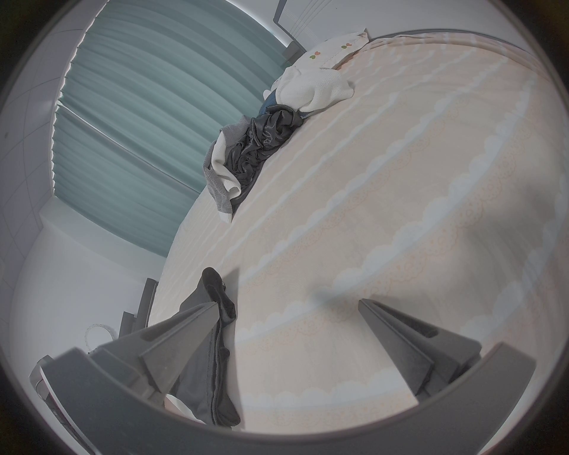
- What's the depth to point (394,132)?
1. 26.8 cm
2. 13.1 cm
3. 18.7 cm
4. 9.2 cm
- 2. 13.1 cm
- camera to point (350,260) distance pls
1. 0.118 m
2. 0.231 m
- 1. 0.118 m
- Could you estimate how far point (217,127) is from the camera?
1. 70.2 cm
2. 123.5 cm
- 2. 123.5 cm
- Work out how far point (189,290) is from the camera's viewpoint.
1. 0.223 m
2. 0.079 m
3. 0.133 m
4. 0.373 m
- 4. 0.373 m
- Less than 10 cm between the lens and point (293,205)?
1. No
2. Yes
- 1. No
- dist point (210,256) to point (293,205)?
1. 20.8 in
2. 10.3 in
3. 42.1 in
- 2. 10.3 in
